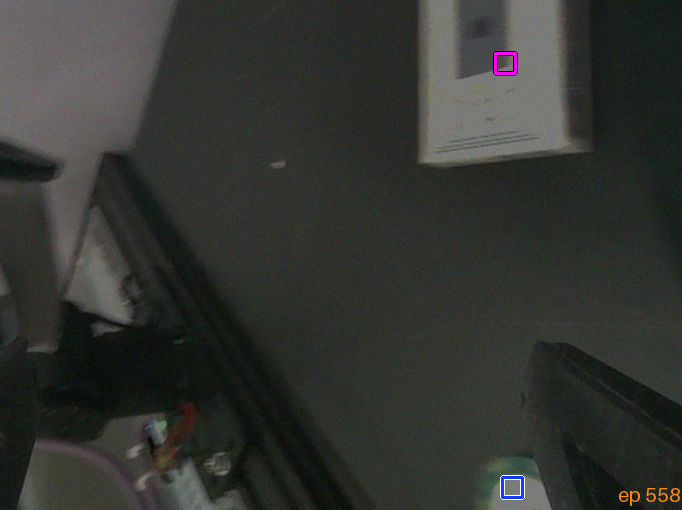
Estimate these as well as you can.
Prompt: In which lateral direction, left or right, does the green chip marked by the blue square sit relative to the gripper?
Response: right

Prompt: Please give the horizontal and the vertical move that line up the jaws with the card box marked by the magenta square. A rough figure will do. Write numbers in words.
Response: right by four inches, up by zero inches

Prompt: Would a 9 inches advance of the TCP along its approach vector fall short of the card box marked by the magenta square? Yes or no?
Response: no

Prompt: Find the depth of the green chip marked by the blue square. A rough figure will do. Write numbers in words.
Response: eight inches

